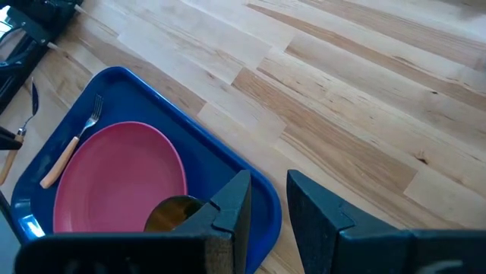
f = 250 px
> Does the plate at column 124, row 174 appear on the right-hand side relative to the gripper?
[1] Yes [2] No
2
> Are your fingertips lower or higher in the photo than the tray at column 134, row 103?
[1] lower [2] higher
1
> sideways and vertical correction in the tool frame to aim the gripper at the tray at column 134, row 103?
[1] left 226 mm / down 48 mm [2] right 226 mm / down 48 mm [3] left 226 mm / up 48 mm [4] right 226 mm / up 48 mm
1
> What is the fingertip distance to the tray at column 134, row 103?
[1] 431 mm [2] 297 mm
1
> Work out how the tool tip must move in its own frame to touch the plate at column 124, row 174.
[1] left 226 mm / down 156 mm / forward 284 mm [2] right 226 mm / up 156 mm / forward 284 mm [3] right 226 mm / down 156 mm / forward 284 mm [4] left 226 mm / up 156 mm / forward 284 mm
1
